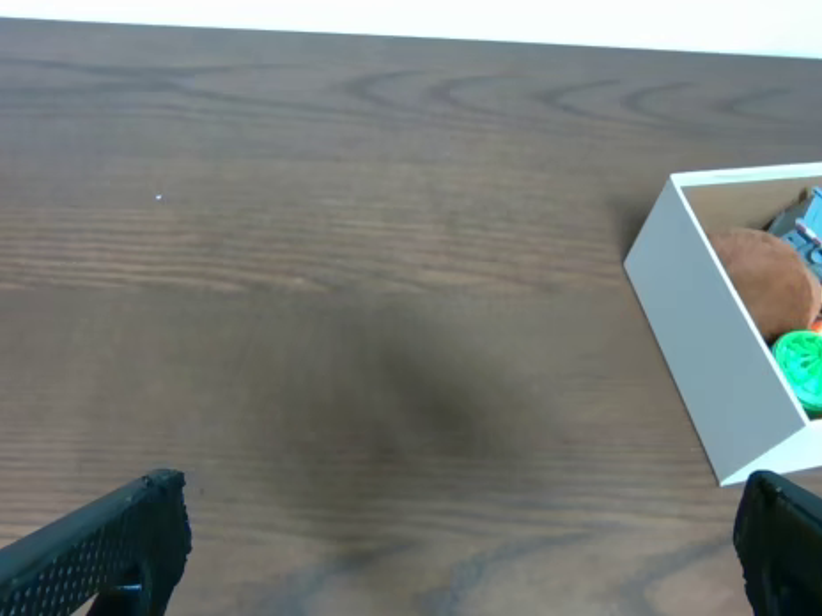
Q: Checking alignment with the container located at (698, 333): does the arm go left or right?
A: Confirmed: right.
Q: How deep is the container located at (698, 333) relative to the fingertips, in the gripper's pointing direction?
A: 10.2 in.
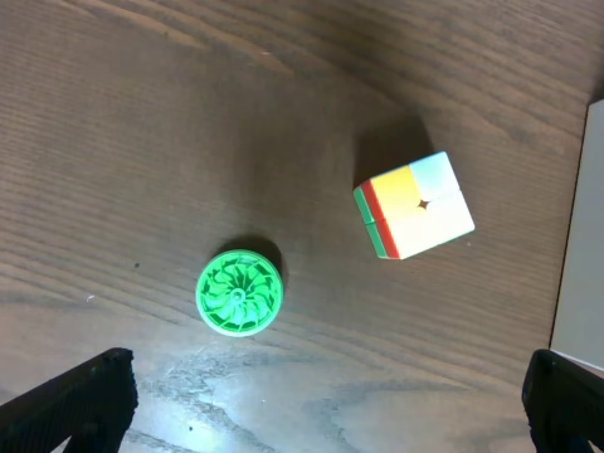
Q: Checking alignment with the green disc: does the arm go left or right?
A: Confirmed: left.
Q: How deep is the multicoloured cube relative to the fingertips, in the gripper's pointing direction?
A: 5.7 in.
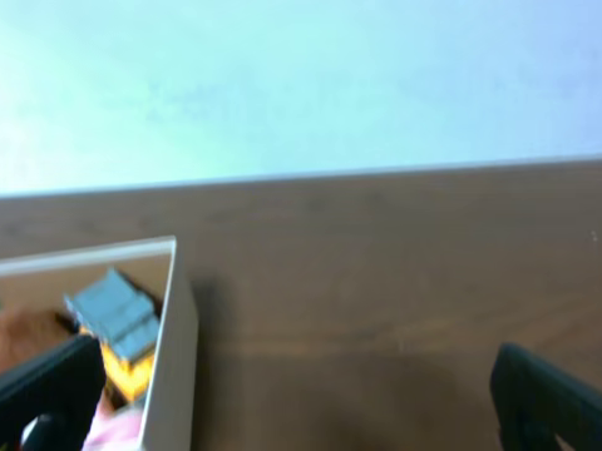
Q: Checking alignment with the container located at (172, 338): does the arm go left or right?
A: Confirmed: left.
Q: How deep is the container located at (172, 338) relative to the fingertips, in the gripper's pointing direction?
A: 6.4 in.
